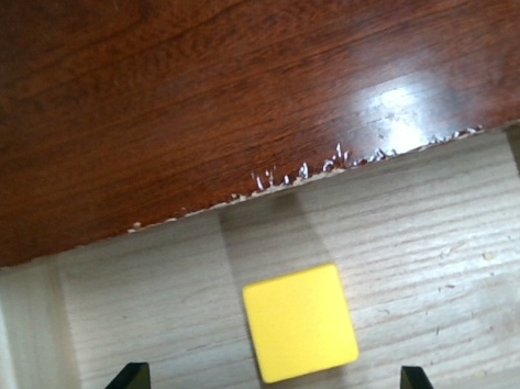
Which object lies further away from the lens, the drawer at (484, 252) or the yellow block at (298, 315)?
drawer
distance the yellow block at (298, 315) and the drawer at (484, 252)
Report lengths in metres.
0.122
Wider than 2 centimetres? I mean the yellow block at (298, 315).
yes
